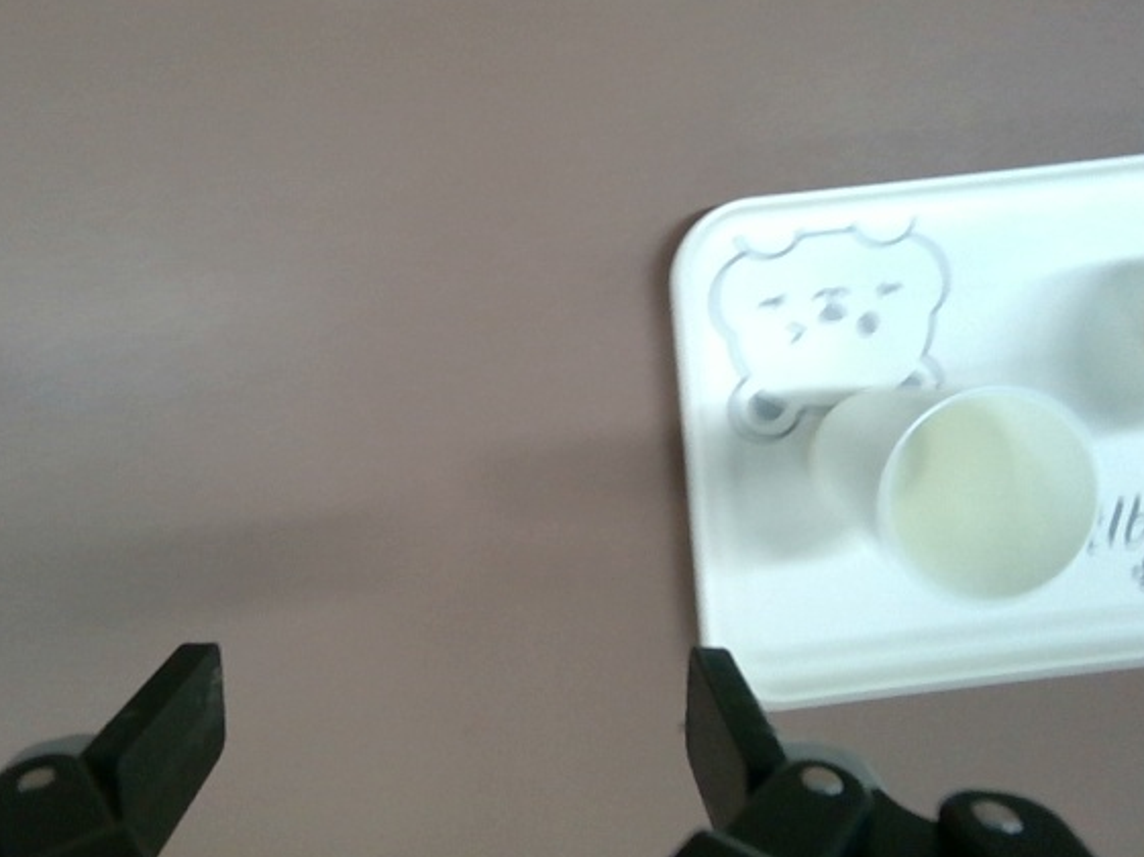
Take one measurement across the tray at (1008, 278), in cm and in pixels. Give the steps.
True size ≈ 22.8 cm
Edges: (906, 183), (950, 687)
Apparent size = √((950 - 906)² + (687 - 183)²) = 506 px
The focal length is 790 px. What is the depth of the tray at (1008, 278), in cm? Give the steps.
Distance from the camera = focal length × true size / apparent size = 790 × 22.8 / 506 = 35.6 cm
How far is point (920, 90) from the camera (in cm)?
33.3
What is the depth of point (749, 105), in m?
0.332
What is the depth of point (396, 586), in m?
0.351
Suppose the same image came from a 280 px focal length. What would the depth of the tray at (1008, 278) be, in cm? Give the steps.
Distance from the camera = focal length × true size / apparent size = 280 × 22.8 / 506 = 12.6 cm
